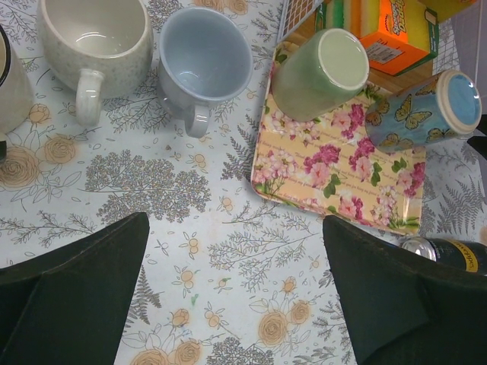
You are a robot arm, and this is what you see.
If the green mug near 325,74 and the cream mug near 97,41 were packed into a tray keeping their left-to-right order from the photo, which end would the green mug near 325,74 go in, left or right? Right.
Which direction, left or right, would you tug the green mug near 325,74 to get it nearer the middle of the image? Left.
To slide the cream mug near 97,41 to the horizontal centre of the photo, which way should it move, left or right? Right.
